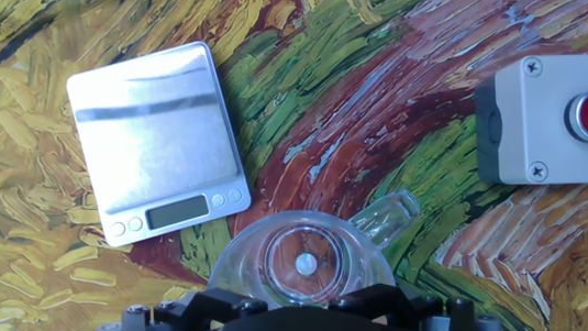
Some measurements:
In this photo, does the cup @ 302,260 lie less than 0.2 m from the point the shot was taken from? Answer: no
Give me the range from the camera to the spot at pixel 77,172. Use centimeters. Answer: 36.7 cm.
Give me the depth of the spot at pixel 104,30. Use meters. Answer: About 0.369 m.
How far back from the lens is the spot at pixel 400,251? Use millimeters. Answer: Its depth is about 361 mm.
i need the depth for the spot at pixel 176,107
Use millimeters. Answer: 354 mm or so.
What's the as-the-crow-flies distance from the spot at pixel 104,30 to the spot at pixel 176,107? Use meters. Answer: Somewhere around 0.082 m.
